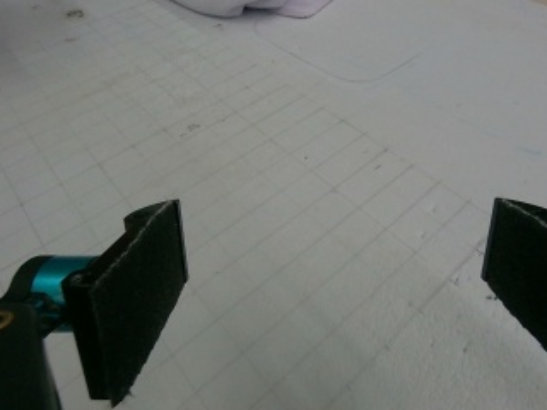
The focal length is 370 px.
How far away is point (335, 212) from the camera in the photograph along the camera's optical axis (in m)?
0.203

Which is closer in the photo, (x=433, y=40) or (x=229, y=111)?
(x=229, y=111)

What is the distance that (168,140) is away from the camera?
25.1cm

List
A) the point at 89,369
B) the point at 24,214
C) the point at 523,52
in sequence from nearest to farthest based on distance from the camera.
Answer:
1. the point at 89,369
2. the point at 24,214
3. the point at 523,52

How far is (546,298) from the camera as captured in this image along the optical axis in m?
0.076

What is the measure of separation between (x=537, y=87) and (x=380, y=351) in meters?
0.234

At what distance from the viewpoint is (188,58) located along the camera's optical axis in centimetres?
31.5

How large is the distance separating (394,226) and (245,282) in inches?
3.27

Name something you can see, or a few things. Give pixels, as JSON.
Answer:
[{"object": "towel", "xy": [216, 5]}]

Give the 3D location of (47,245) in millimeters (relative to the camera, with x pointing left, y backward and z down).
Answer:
(122, -206, 22)

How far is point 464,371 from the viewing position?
14.7 cm

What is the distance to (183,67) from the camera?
307 mm

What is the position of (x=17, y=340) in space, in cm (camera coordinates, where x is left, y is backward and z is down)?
(3.7, -5.6, 2.0)

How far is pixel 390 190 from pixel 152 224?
0.510 feet

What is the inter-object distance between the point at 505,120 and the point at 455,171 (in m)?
0.065

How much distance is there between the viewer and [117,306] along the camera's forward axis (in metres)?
0.070

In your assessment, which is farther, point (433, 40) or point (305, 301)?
point (433, 40)

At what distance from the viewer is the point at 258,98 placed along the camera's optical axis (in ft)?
0.895
